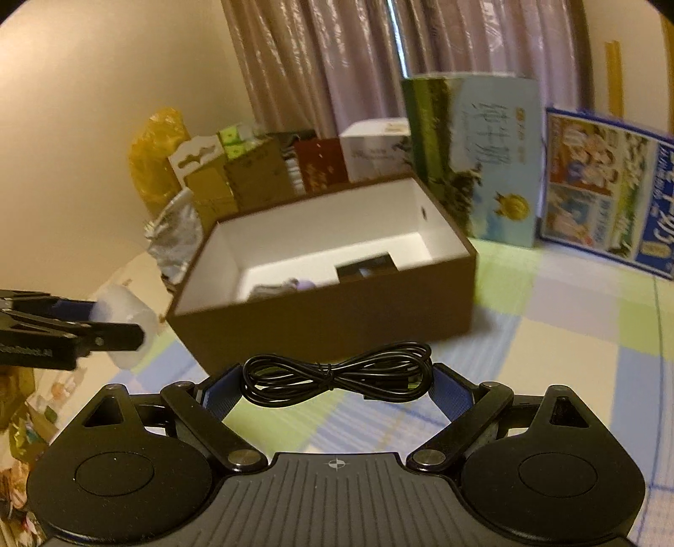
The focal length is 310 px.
Which has more distance from the camera: the point at (338, 96) or the point at (536, 80)?
Answer:
the point at (338, 96)
Can you tell how far the point at (68, 330) is from the camera?
Answer:
approximately 12.9 centimeters
I'd like the distance from the camera to the point at (392, 64).
Answer:
approximately 109.8 centimeters
Distance between the point at (68, 330) and the point at (520, 370) please
Answer:
approximately 40.0 centimeters
Depth of the point at (370, 130) from the viewer?
Answer:
approximately 49.0 centimeters
